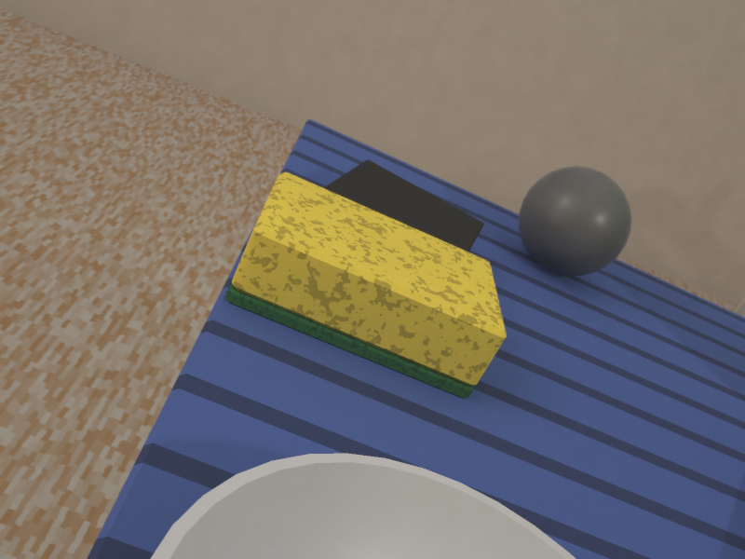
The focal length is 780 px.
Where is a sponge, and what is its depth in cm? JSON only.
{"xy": [370, 286], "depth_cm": 28.7}
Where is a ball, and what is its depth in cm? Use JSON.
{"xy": [575, 221], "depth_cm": 44.3}
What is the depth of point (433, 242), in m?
0.342
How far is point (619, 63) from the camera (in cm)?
276.7
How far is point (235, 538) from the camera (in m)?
0.167
